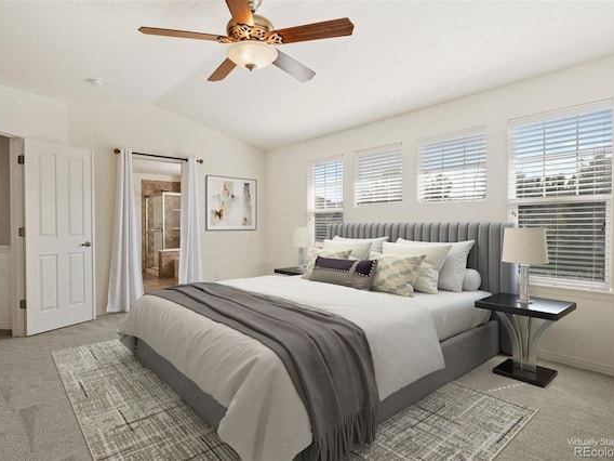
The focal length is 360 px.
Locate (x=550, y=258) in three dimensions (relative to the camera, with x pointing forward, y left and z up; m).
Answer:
(3.32, -2.21, -0.25)

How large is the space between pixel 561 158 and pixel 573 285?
3.65ft

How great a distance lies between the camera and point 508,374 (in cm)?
287

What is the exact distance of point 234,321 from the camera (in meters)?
2.20

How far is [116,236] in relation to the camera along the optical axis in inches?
190

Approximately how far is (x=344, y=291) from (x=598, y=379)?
6.87ft

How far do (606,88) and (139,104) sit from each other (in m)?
5.25

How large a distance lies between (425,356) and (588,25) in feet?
8.62

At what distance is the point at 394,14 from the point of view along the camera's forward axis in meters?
2.75

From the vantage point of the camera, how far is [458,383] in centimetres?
275

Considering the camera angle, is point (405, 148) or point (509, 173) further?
point (405, 148)

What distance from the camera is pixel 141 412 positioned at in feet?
7.49

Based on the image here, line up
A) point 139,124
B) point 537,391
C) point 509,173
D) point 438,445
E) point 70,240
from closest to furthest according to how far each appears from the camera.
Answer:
point 438,445, point 537,391, point 509,173, point 70,240, point 139,124

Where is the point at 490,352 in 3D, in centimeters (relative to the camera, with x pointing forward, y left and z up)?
(323, -163, -108)

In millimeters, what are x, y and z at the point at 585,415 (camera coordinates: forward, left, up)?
(2327, -1771, -1174)

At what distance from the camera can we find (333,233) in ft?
16.7

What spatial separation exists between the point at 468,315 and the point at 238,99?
3.58m

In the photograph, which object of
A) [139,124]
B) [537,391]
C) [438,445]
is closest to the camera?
[438,445]

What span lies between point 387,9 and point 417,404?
283 centimetres

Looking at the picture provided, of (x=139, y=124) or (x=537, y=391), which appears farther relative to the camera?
(x=139, y=124)

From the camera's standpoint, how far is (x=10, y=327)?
4.11 metres

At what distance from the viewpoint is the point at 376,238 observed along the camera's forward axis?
172 inches

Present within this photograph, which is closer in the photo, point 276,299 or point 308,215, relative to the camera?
point 276,299
